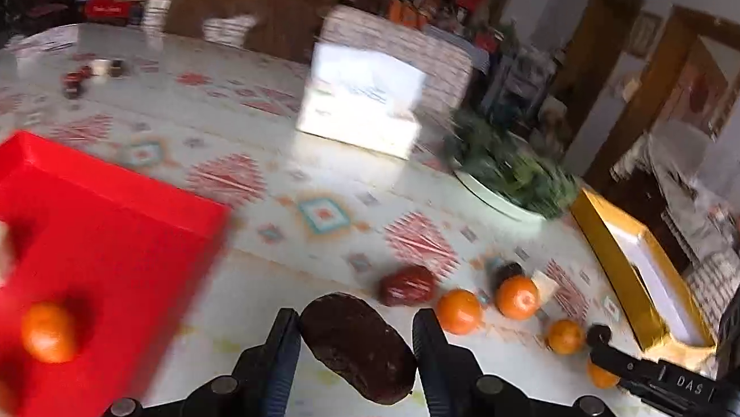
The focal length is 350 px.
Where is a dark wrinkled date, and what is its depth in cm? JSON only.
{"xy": [410, 285], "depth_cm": 23.3}
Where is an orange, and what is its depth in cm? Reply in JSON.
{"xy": [458, 311], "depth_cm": 23.1}
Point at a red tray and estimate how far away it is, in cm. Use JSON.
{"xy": [117, 244], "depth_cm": 19.8}
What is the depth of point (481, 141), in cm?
44.7
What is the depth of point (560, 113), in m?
3.078
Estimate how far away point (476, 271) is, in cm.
31.2
